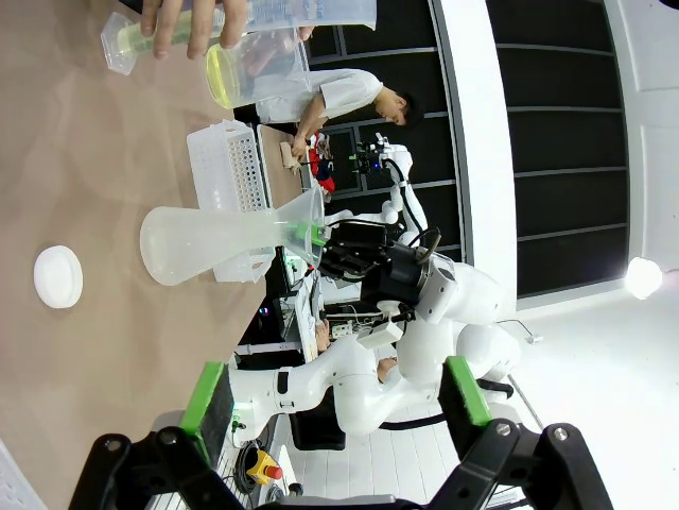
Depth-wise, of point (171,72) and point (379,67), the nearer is point (171,72).
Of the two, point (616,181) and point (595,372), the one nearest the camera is point (595,372).
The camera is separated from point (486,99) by 3.90 m.
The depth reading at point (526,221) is 4.54 m.
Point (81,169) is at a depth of 0.31 m.
